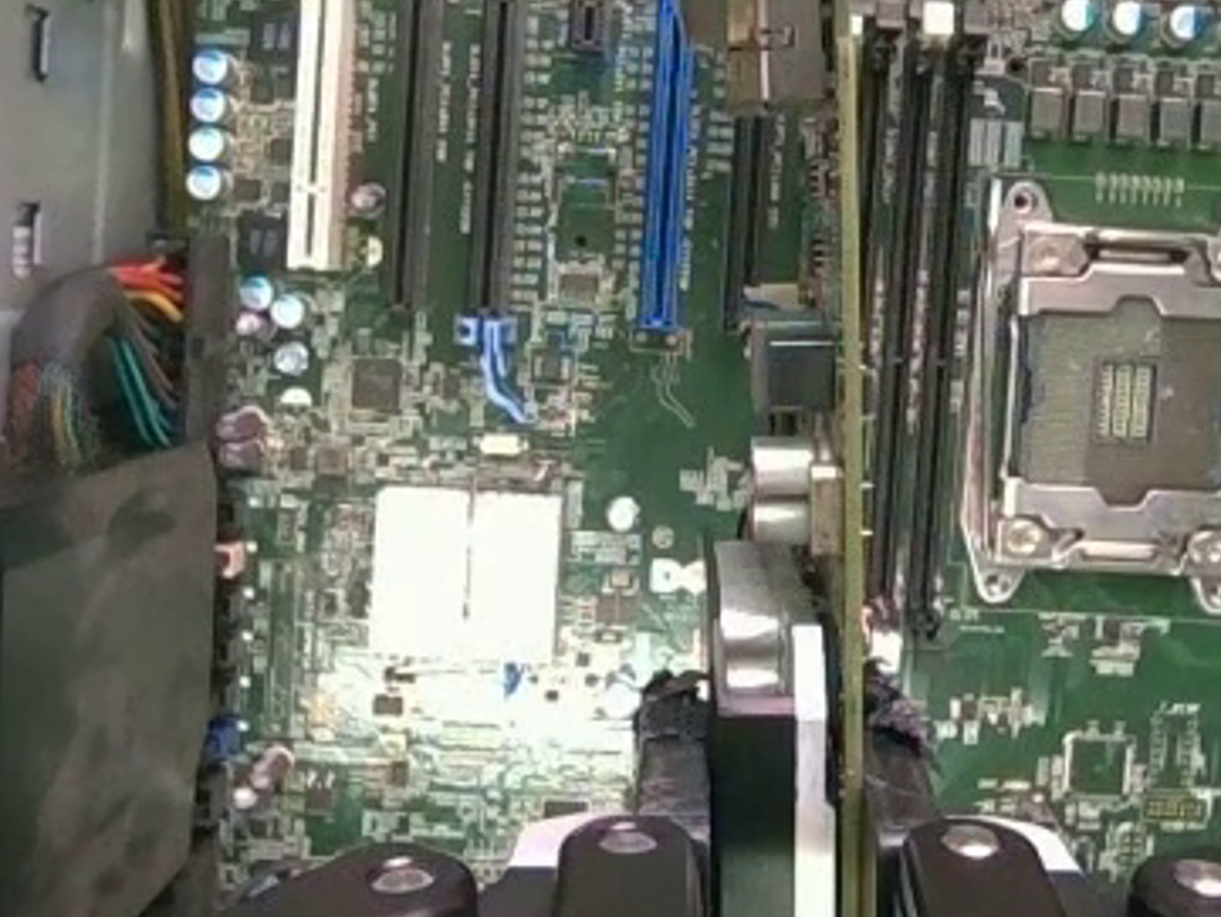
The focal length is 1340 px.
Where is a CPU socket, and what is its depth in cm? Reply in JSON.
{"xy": [1114, 356], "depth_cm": 32.6}
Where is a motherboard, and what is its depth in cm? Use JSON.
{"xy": [1168, 28], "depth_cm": 32.1}
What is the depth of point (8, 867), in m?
0.218
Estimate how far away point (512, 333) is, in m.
0.322
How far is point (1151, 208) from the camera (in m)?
0.326
